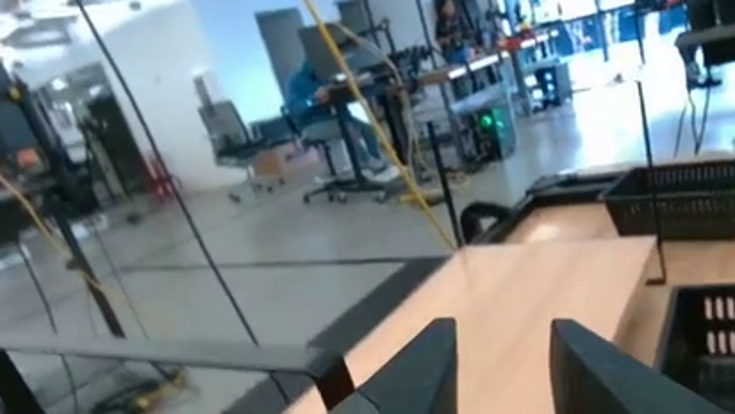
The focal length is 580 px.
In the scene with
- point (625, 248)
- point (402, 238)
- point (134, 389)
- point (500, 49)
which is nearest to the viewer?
point (625, 248)

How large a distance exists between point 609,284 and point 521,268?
9.1 centimetres

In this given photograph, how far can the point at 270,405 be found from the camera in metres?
2.387

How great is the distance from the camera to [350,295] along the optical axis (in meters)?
3.304

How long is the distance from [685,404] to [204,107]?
17.319 feet

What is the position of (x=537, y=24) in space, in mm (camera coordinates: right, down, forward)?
(1244, -1331, 4175)

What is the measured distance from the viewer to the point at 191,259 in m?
4.578

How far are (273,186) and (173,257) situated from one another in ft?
4.519

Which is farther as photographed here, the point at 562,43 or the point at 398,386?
the point at 562,43

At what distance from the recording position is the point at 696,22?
42.65 inches

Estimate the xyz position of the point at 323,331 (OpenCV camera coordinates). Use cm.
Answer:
(-21.3, 62.7, 293.5)

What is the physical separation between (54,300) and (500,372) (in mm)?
3899

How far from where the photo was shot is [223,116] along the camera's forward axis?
5143 millimetres

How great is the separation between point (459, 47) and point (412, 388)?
469.3 cm

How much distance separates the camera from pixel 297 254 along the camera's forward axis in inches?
168.52

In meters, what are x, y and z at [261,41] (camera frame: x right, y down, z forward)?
(-0.887, -1.410, 5.274)

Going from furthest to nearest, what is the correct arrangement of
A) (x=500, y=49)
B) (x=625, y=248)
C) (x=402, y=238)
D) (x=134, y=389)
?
(x=500, y=49)
(x=402, y=238)
(x=134, y=389)
(x=625, y=248)

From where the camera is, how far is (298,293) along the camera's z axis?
355.9 cm

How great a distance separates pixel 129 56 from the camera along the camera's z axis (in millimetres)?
5028

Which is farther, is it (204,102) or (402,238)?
(204,102)

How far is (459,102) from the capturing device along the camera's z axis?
4.708 metres

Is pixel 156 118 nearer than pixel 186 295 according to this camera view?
No

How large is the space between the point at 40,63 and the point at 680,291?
16.364ft
